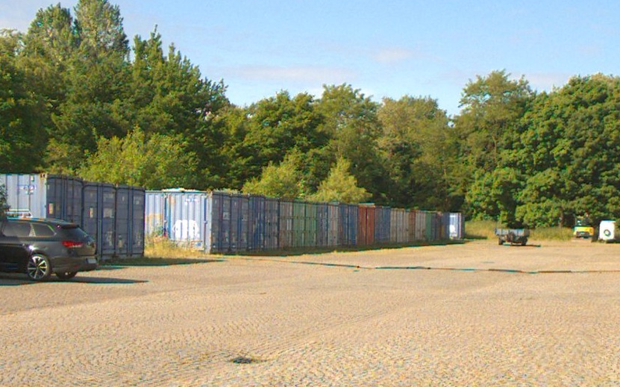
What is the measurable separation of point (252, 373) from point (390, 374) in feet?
5.19

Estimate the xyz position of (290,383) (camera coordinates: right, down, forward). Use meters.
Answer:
(-0.19, 1.81, 12.03)

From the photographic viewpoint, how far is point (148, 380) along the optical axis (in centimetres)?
1229

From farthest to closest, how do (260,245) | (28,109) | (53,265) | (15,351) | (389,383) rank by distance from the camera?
(28,109) > (260,245) > (53,265) > (15,351) > (389,383)

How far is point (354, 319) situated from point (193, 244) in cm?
3106

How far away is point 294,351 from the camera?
15.5 metres

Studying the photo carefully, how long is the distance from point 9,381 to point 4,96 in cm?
6419

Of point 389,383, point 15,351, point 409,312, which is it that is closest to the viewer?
point 389,383

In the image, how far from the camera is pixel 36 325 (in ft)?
59.1

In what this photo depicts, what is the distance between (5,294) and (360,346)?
11.4 metres

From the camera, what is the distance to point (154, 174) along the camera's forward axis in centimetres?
6373

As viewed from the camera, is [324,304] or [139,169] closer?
[324,304]

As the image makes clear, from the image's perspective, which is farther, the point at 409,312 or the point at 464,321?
the point at 409,312

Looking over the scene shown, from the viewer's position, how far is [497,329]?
18.3 m

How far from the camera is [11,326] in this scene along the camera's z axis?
18.0 m

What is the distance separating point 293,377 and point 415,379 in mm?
1297

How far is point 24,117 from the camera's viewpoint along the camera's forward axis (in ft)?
244

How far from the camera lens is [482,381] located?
470 inches

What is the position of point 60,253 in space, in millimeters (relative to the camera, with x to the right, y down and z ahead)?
(-5911, 1353, 28511)

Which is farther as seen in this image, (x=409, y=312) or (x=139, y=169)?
(x=139, y=169)

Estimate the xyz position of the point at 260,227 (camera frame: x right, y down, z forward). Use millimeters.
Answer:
(-2350, 1579, 57759)

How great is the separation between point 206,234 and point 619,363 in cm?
3853

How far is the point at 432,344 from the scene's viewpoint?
16053mm
